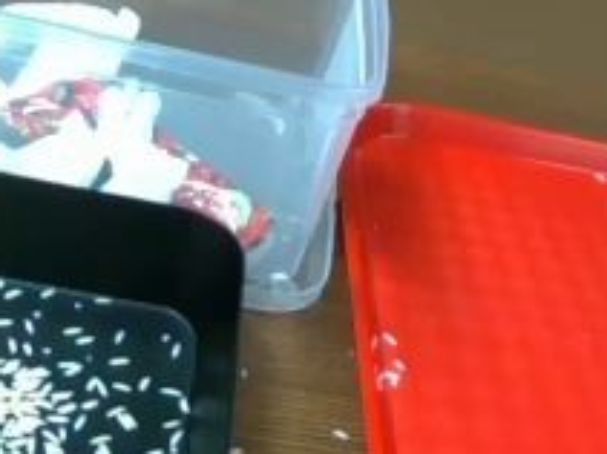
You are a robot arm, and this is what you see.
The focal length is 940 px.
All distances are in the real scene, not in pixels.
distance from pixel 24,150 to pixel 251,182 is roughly eight centimetres
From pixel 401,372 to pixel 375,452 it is five centimetres.
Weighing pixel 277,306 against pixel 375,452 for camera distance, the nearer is pixel 375,452.
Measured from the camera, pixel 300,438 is thirty-three centimetres away.
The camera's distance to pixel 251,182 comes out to thirty-four centimetres.
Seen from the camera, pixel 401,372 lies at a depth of thirty-six centimetres.
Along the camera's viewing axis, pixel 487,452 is thirty-four centimetres out.
